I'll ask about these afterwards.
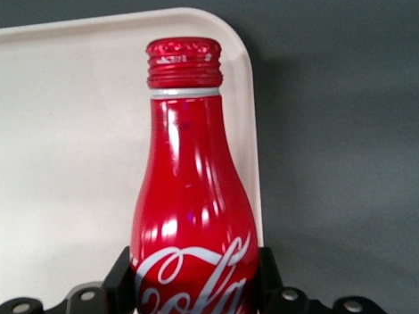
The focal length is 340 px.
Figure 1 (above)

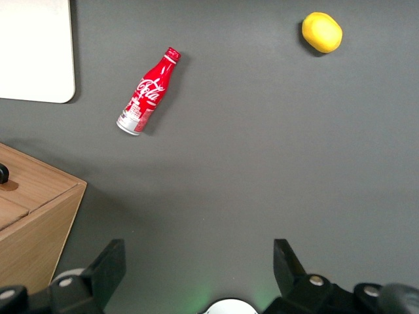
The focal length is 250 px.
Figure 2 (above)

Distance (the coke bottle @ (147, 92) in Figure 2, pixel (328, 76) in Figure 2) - 36.4 cm
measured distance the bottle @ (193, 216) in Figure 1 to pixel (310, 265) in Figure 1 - 10.7 cm
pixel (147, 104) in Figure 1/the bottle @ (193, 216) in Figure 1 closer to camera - the bottle @ (193, 216) in Figure 1
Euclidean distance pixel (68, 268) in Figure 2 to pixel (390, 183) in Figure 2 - 81.4 cm
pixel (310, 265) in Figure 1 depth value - 19.1 cm
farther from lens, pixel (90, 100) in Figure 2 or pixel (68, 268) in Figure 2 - pixel (68, 268) in Figure 2
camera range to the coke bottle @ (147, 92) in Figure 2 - 48.2 cm
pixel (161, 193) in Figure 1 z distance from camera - 11.7 cm
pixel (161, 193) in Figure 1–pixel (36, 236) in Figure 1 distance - 13.0 cm
